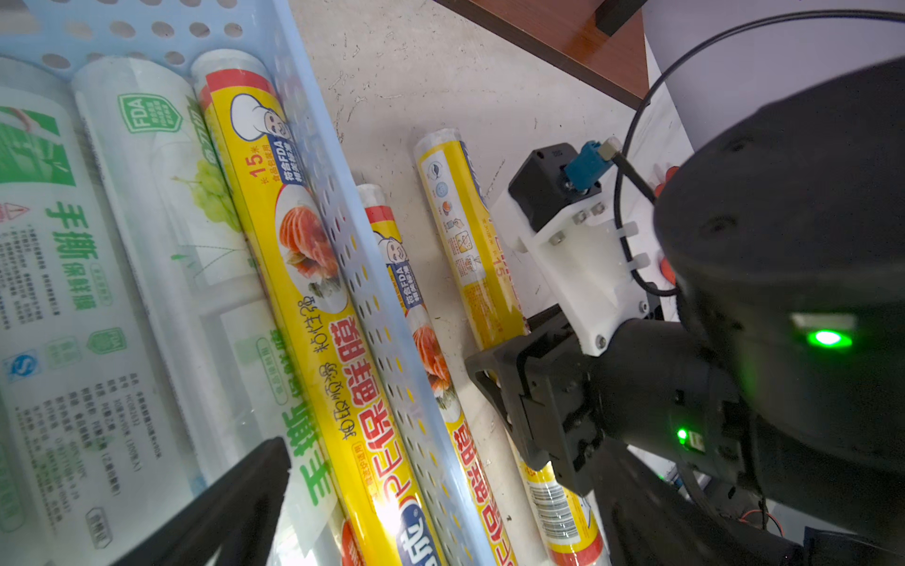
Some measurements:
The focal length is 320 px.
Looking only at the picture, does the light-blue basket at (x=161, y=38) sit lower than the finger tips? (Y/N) N.
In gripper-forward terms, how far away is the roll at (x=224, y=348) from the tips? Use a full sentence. Measured along the approach axis, the fingertips are short of the roll at (x=224, y=348) by 5.2 centimeters.
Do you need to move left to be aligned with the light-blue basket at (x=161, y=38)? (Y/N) Y
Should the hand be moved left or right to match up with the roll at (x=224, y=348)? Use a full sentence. To bring the tool in line with the roll at (x=224, y=348), nudge it left.
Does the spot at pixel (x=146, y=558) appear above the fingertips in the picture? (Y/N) N.
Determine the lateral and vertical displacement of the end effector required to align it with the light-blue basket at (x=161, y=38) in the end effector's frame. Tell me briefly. You'd move 13.8 centimeters left and 11.6 centimeters up.
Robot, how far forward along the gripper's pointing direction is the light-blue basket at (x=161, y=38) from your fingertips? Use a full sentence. The forward offset of the light-blue basket at (x=161, y=38) from the gripper's fingertips along the approach axis is 12.4 centimeters.
